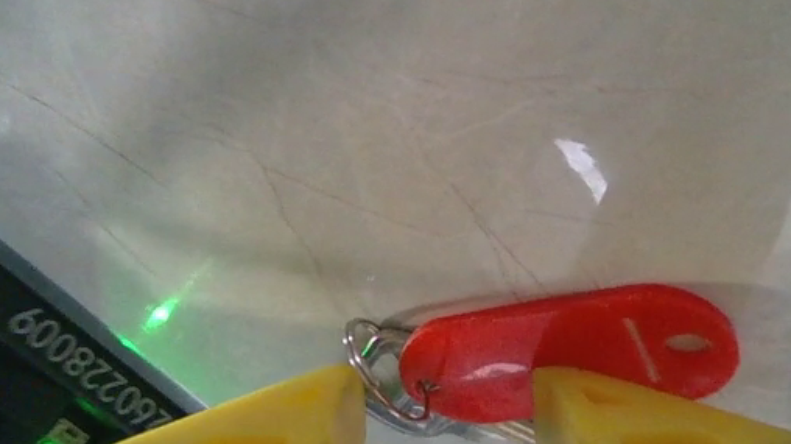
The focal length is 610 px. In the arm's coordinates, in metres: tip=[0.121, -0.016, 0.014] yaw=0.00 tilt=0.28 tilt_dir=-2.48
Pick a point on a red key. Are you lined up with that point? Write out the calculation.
Red key: pixel (572, 348)
Where the gripper would land: (454, 381)
Gap right in the picture ≈ 0.016 m
Gap up in the picture ≈ 0.013 m
Picture right, in the arm's axes = (cos(yaw), sin(yaw)) = (cos(0.00), sin(0.00)) = (1.000, 0.000)
Picture up, in the arm's axes = (-sin(yaw), cos(yaw)) = (0.000, 1.000)
Move = gap right × picture right + gap up × picture up = 0.016 × (1.000, 0.000) + 0.013 × (0.000, 1.000) = (0.016, 0.013) m
Target = tip + move = (0.121, -0.016) + (0.016, 0.013) = (0.137, -0.003) m
Distance to move = √(0.016² + 0.013²) = 0.021 m
Lined up (within 0.02 m)? 0.021 ≥ 0.02, so no
